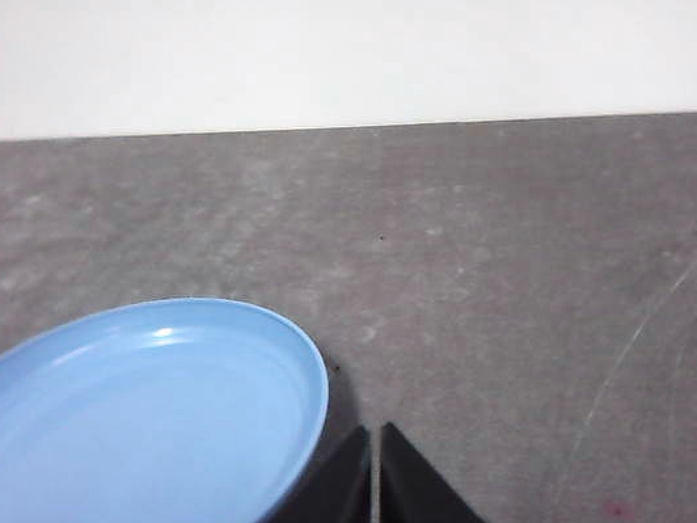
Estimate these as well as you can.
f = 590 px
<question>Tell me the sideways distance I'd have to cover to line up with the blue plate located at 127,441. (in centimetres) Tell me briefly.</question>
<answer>About 12.3 cm left, I think.</answer>
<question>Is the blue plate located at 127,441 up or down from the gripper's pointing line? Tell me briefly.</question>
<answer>It's down in the gripper's frame.</answer>
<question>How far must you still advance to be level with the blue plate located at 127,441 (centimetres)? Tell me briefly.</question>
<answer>Close to 14.8 cm.</answer>
